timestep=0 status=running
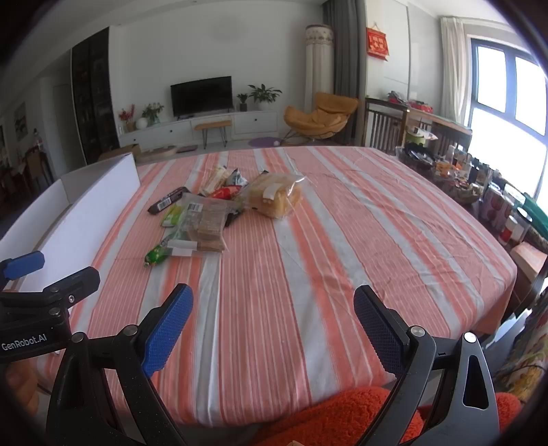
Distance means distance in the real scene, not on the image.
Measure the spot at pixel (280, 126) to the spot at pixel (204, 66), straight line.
About 4.6 ft

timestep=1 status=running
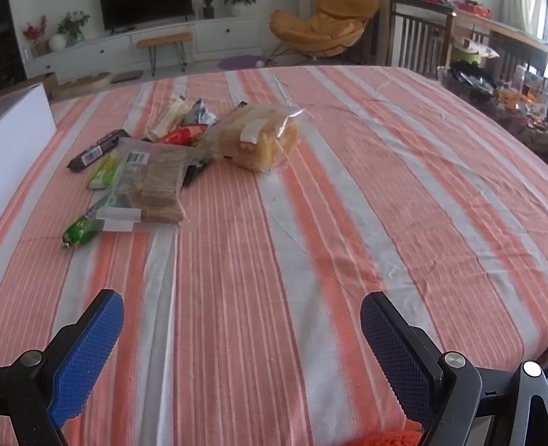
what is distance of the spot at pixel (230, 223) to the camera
About 0.9 ft

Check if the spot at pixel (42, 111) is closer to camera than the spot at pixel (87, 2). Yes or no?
Yes

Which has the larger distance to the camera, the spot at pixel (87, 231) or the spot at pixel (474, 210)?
The spot at pixel (474, 210)

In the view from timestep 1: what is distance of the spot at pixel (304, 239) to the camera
About 0.9 ft

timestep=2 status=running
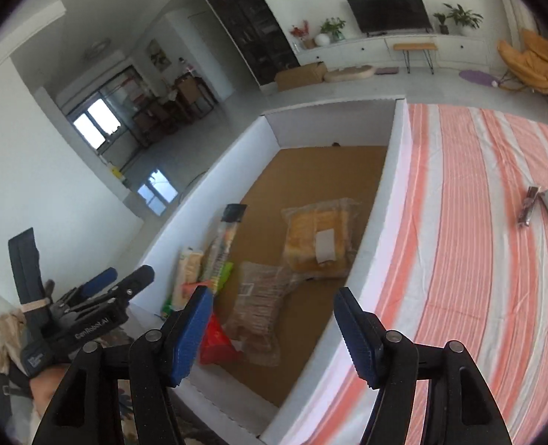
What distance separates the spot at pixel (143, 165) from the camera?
About 11.0 ft

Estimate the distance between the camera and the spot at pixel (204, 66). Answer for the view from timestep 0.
About 7.1 ft

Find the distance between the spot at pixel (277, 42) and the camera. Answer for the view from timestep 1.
About 8.5 ft

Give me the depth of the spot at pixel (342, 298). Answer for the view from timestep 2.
About 0.3 ft

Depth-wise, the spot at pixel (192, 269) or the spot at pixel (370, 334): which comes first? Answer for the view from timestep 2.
The spot at pixel (370, 334)

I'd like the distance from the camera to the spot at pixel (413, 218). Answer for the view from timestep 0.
About 1.2 ft

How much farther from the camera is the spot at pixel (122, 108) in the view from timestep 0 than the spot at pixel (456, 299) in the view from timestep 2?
6.5 ft

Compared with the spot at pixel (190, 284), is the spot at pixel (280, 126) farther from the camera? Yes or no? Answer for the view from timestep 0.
Yes

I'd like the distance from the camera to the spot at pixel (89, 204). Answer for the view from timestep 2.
About 4.8 ft

